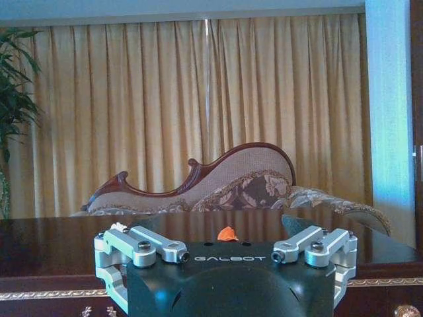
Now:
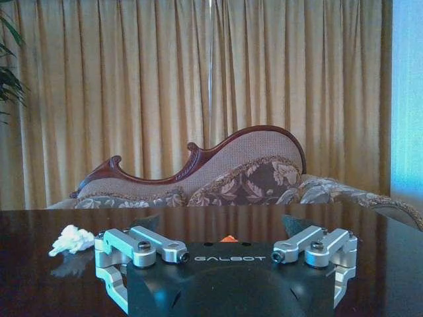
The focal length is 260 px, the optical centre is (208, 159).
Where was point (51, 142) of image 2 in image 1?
[61, 159]
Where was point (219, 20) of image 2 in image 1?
[215, 48]
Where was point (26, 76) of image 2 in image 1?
[40, 99]
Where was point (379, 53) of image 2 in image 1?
[358, 75]
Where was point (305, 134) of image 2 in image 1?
[295, 149]
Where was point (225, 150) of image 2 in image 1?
[223, 165]
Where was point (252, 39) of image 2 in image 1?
[245, 65]
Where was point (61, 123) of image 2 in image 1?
[70, 142]
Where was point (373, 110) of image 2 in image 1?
[356, 127]
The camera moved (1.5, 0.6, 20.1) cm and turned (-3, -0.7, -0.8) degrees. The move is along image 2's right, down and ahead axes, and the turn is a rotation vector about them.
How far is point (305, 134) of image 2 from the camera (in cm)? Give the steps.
In image 1: (295, 149)
Lens distortion: small
Corrected for the turn = (295, 149) rotated by (3, 0.7, 0.8) degrees = (299, 137)
Parallax in x = 299 - 305 = -6 px, too small to triangulate
Depth ≈ 237.9 cm
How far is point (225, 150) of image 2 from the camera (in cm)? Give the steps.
In image 1: (223, 165)
Lens distortion: small
Corrected for the turn = (223, 165) rotated by (3, 0.7, 0.8) degrees = (226, 152)
Parallax in y = 152 - 150 = 2 px, too small to triangulate
Depth ≈ 185.0 cm
